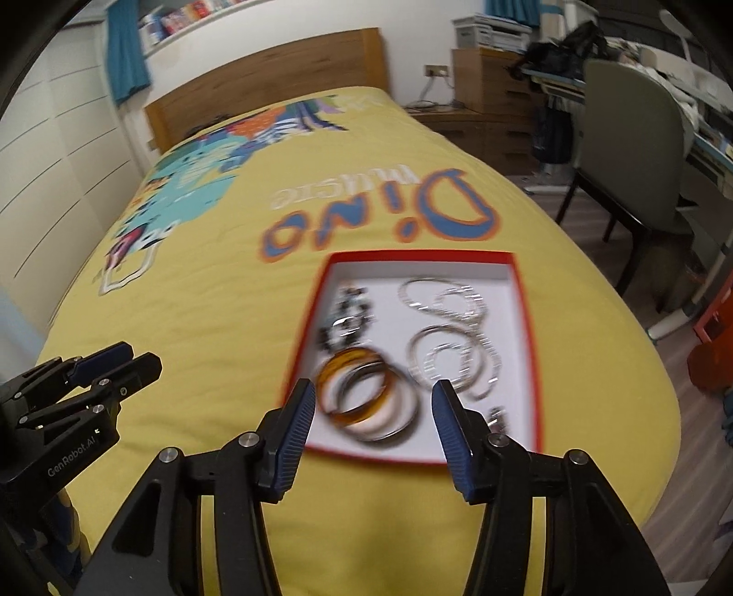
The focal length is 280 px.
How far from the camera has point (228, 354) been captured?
0.284 metres

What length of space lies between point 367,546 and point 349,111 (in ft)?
4.444

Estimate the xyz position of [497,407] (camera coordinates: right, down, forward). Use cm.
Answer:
(10.4, 7.9, 21.3)

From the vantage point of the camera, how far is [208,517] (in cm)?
16.9

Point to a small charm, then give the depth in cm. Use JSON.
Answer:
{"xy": [499, 417], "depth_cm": 19.6}

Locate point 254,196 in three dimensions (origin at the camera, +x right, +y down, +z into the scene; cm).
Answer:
(-25.4, -25.0, 53.4)

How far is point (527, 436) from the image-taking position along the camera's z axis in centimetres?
18.4

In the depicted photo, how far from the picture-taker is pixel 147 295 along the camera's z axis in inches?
15.16

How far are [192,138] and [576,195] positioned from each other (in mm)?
2321

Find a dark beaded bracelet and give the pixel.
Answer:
(346, 317)

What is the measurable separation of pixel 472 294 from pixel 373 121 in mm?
940

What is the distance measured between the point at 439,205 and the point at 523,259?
0.522 feet

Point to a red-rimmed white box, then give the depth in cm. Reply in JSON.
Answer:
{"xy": [421, 255], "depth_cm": 29.4}

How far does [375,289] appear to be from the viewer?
31.5 centimetres

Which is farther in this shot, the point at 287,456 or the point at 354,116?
the point at 354,116

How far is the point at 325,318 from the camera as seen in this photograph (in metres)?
0.295

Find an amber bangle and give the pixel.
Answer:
[326,381]

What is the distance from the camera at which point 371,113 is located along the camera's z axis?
969 mm

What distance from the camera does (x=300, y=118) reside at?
102.7 cm

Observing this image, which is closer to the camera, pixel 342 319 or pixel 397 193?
pixel 342 319

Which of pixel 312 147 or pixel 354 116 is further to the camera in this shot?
pixel 354 116

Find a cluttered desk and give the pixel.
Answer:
[648, 59]
